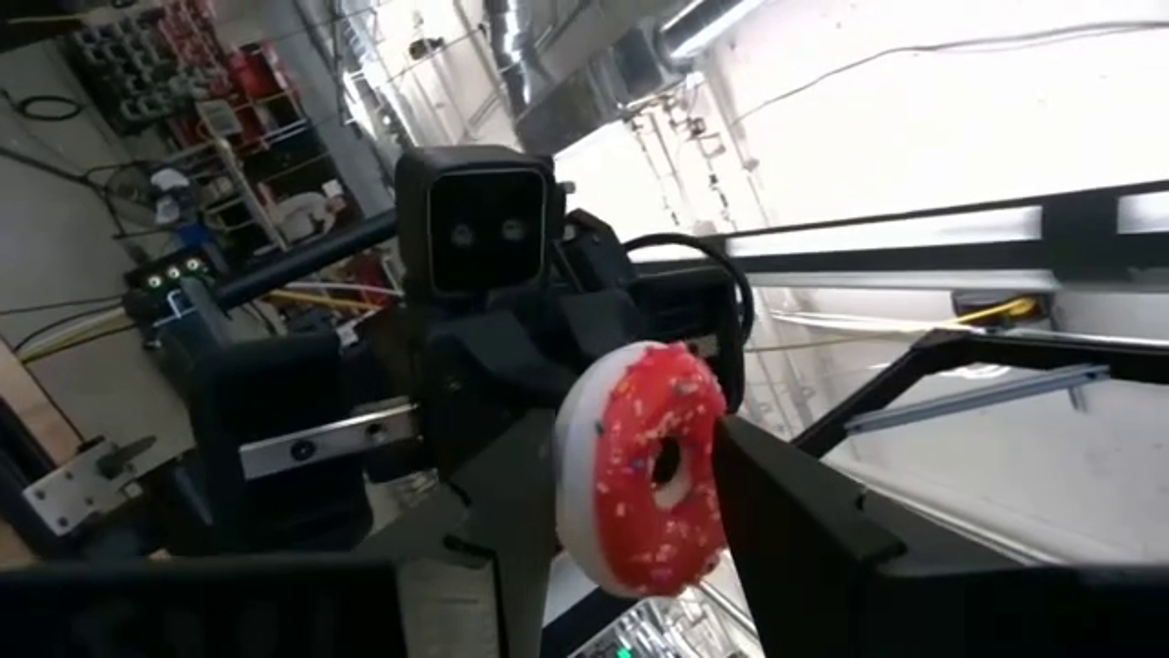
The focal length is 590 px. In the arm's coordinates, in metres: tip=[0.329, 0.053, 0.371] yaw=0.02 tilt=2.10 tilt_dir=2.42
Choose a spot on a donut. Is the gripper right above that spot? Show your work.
Donut: at (649, 466)
Where the gripper would land: (581, 486)
Error right in the image: about 0.005 m
Error up in the image: about 0.001 m
Image right, in the arm's axes = (cos(yaw), sin(yaw)) = (cos(0.02), sin(0.02)) = (1.000, 0.020)
Image up, in the arm's axes = (-sin(yaw), cos(yaw)) = (-0.020, 1.000)
Move = error right * image right + error up * image up = 0.005 * (1.000, 0.020) + 0.001 * (-0.020, 1.000) = (0.005, 0.001) m
New position = tip + move = (0.329, 0.053) + (0.005, 0.001) = (0.334, 0.054) m
Length of the move = sqrt(0.005^2 + 0.001^2) = 0.005 m
Lined up (within 0.02 m)? 0.005 < 0.02, so yes
